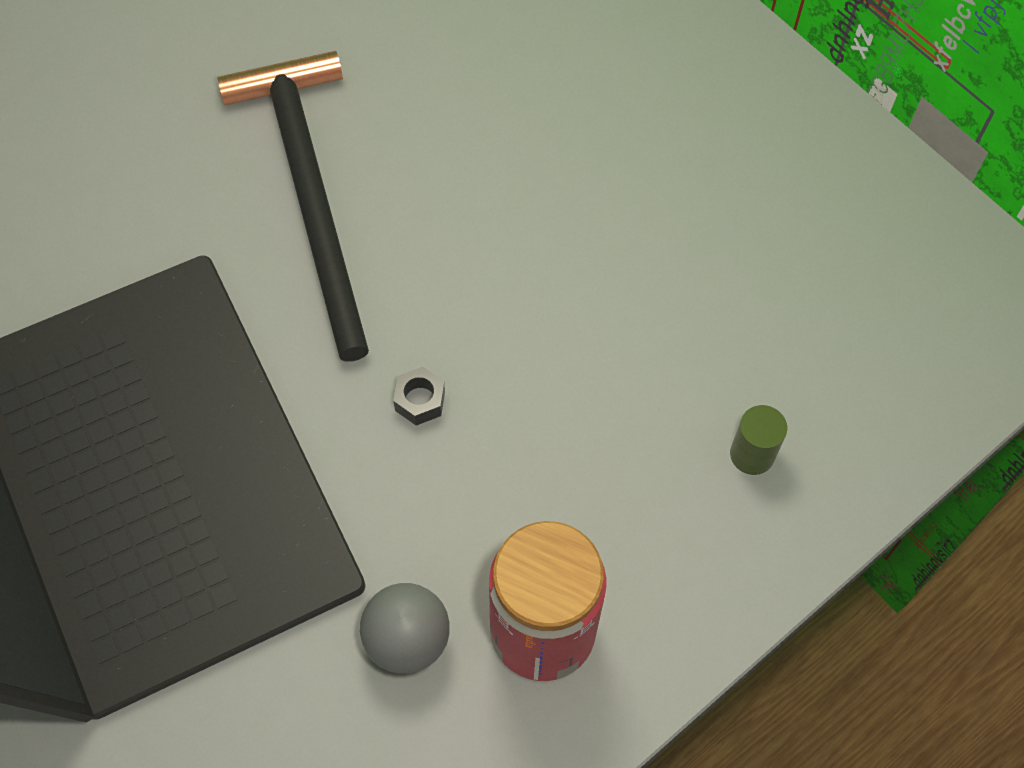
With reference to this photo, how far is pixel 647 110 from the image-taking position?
1.30m

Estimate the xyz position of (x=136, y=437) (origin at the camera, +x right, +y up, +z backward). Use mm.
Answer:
(-302, -43, -1142)

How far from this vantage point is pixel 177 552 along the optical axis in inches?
43.37

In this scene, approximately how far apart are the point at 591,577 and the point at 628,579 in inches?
6.14

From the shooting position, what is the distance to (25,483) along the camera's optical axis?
1.12 metres

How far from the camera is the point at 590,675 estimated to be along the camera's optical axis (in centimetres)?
107.5

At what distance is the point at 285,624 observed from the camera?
1.08 metres

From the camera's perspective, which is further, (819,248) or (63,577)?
(819,248)

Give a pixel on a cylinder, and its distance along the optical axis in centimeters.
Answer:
[758,439], 109.9 centimeters

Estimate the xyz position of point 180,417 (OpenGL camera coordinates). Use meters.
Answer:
(-0.269, -0.027, -1.151)

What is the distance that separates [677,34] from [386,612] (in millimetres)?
633

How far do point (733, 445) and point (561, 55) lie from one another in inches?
16.69

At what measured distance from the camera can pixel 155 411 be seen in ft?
3.78

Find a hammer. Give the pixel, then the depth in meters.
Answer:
(307,181), 1.234 meters

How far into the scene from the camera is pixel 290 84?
1281mm

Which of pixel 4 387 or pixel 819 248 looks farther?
pixel 819 248

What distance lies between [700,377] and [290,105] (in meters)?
0.44

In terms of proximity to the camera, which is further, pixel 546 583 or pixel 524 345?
pixel 524 345

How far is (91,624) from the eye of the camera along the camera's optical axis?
1076mm
